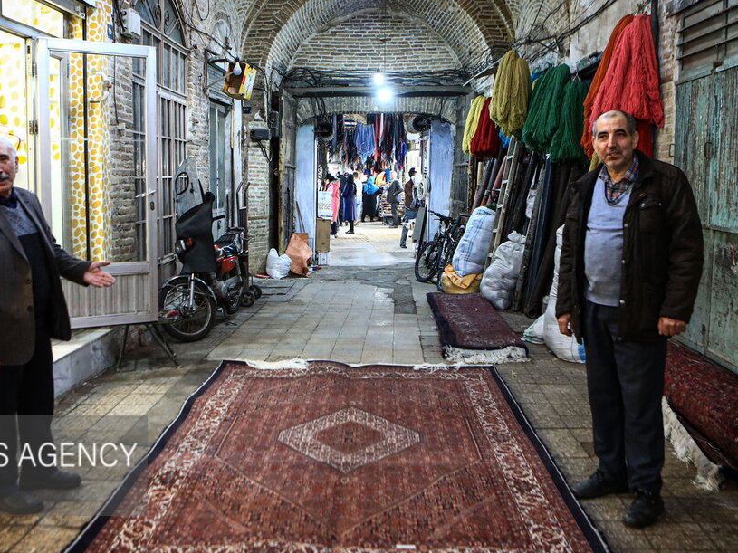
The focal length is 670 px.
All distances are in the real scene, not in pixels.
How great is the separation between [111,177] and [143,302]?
3.81 ft

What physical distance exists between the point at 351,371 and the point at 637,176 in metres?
2.80

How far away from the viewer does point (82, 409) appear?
4.23 meters

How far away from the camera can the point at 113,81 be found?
5391mm

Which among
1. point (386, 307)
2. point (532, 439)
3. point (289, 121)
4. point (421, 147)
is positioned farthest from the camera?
point (421, 147)

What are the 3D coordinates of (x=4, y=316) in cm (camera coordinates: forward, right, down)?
(273, -154, 17)

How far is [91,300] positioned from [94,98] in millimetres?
1655

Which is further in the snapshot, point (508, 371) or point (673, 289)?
point (508, 371)

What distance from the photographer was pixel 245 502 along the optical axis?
9.82 ft

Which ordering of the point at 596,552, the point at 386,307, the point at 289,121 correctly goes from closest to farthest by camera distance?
the point at 596,552
the point at 386,307
the point at 289,121

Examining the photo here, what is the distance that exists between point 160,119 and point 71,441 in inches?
135

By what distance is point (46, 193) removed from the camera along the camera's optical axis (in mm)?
4817

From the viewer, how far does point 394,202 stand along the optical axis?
25228 millimetres

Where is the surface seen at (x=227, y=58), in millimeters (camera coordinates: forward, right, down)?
(9275, -2021, -3118)

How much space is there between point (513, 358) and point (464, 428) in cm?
163

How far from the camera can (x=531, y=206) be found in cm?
761

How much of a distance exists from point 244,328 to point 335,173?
806 inches

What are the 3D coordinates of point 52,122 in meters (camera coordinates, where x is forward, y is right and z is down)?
(5.01, -2.48, -1.20)

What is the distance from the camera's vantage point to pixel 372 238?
1926 cm

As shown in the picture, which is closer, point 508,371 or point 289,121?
point 508,371

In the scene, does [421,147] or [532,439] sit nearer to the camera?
[532,439]

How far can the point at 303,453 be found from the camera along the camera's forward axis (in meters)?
3.57

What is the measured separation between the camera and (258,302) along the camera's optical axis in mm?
8446
